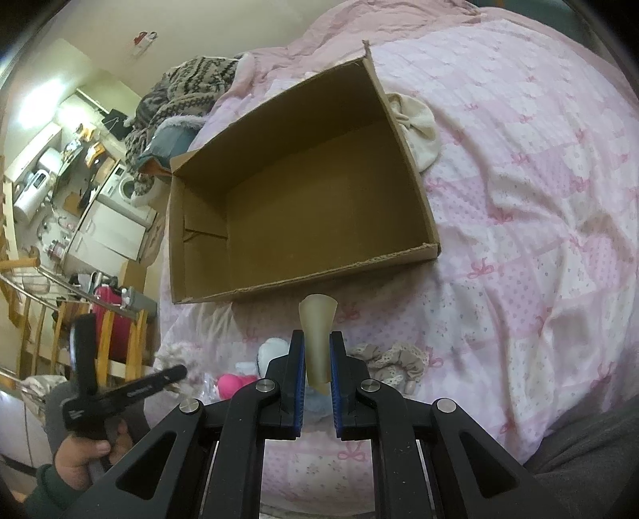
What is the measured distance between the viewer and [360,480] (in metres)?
0.14

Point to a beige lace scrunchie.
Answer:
(393, 359)

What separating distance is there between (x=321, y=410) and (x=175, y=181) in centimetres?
32.6

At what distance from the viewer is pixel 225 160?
28.0 centimetres

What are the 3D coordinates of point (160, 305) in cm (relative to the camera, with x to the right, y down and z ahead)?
(-32.7, 6.0, 43.7)

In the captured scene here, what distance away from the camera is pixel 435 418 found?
5.8cm

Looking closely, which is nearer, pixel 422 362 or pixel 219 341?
pixel 422 362

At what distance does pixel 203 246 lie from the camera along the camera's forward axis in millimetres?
314

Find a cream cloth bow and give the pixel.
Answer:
(415, 124)

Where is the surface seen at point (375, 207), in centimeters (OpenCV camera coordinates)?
(6.2, -7.4, 24.9)

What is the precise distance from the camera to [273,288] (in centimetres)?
20.7

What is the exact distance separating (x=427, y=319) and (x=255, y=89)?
103.6 cm

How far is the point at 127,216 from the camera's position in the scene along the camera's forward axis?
215.9 cm

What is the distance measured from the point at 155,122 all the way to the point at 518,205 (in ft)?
2.96

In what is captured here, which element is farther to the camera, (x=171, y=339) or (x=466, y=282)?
(x=171, y=339)

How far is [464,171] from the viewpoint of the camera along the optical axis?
9.21 inches

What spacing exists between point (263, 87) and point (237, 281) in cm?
88.3

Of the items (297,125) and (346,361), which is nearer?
(346,361)

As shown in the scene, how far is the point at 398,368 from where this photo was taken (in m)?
0.18
